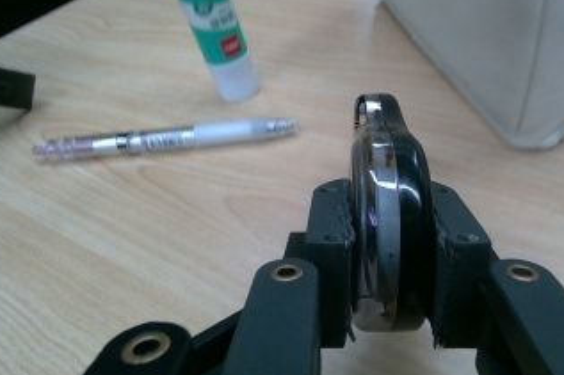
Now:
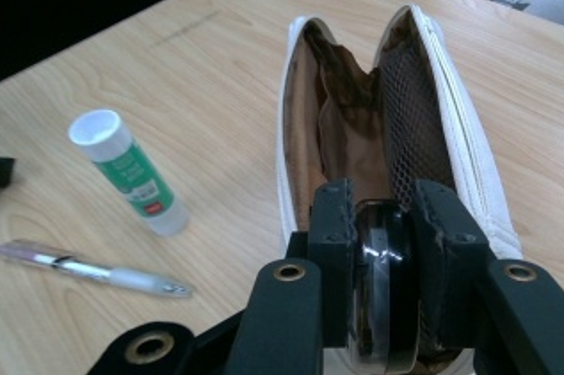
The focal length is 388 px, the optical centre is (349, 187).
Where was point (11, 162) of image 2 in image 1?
[32, 79]
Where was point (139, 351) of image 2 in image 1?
on the gripper
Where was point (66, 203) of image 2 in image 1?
[108, 107]
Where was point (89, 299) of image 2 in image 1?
[173, 167]
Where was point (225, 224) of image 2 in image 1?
[305, 78]
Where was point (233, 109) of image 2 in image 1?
[266, 7]
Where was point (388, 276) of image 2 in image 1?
moved
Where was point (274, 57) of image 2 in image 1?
out of view
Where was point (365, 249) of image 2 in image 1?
moved
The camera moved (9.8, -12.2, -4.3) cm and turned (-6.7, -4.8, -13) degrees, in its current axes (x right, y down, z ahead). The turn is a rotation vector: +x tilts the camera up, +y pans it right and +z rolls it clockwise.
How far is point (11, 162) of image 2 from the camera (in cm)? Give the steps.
In image 1: (32, 79)
Lens distortion: small
Corrected for the turn = (32, 79) rotated by (6.7, 4.8, 13) degrees = (105, -29)
Parallax in y = -29 - 162 = -191 px
Pixels from centre = -29 - 187 = -216 px
Depth = (focal length * move down - pixels from centre * move ahead) / parallax = (388 * (-12.2) - (-216) * (-4.3)) / (-191) = (-4733.6 - 928.8) / (-191) = -5662.4 / (-191) = 29.6 cm
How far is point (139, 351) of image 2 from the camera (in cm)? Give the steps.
In image 1: it moves with the camera, so can't triangulate
Depth: about 5.6 cm
